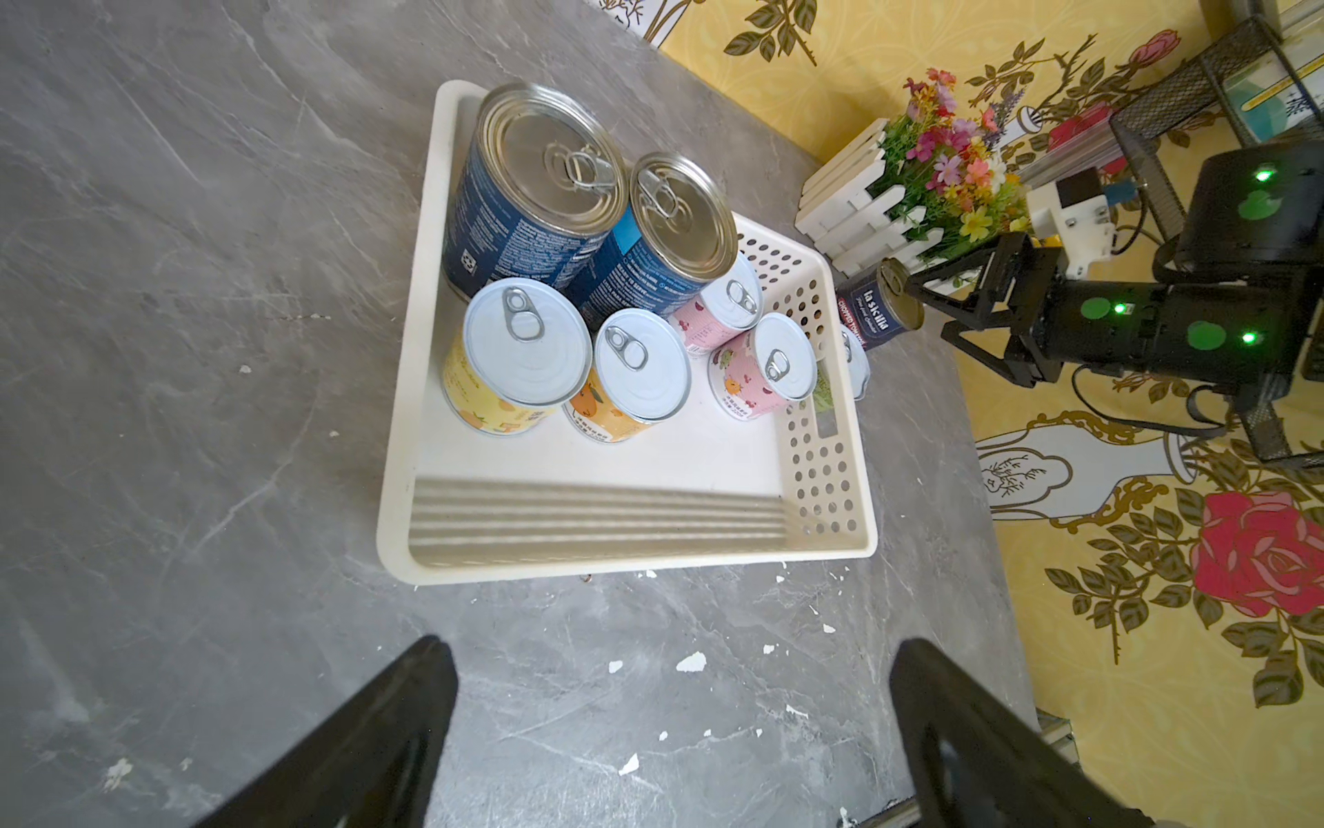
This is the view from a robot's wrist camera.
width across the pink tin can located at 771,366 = 6.5cm
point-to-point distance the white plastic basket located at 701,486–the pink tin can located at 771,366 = 11.0cm
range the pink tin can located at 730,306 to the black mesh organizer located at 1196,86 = 72.1cm
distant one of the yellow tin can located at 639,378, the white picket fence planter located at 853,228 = the white picket fence planter
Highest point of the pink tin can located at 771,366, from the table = 6.4cm
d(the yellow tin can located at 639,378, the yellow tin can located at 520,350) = 7.9cm
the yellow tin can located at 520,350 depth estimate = 26.3cm
